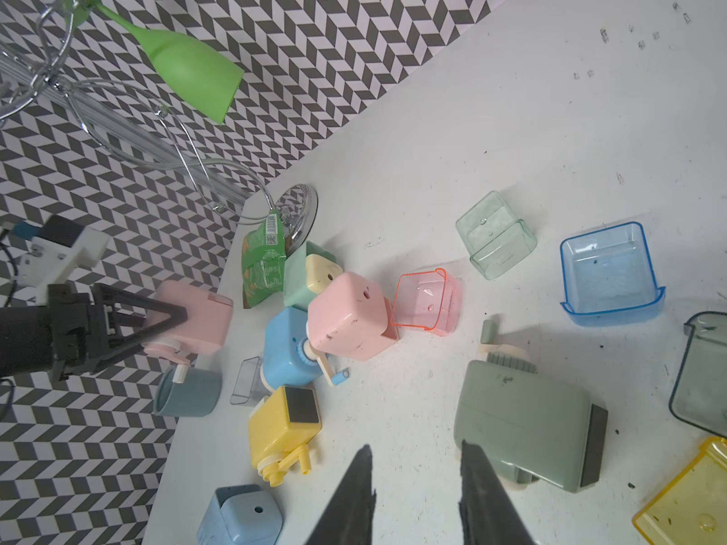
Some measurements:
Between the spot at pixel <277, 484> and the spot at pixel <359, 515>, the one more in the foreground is the spot at pixel <359, 515>.
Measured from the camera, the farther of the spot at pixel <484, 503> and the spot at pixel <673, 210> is the spot at pixel <673, 210>.
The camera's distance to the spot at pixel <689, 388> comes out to 15.2 centimeters.
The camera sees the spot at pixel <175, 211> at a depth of 79.2 centimeters.
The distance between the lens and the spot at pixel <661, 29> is 24.2 centimeters.
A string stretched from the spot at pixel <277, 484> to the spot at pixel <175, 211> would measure 68.3 centimeters.
